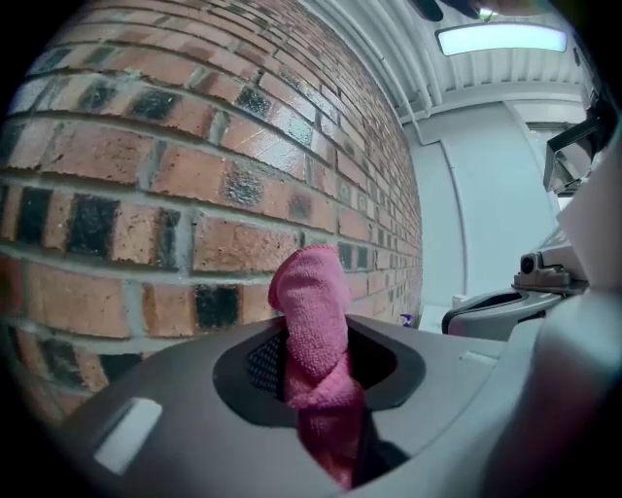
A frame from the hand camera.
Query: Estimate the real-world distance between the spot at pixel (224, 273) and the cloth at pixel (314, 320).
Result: Around 0.10 meters
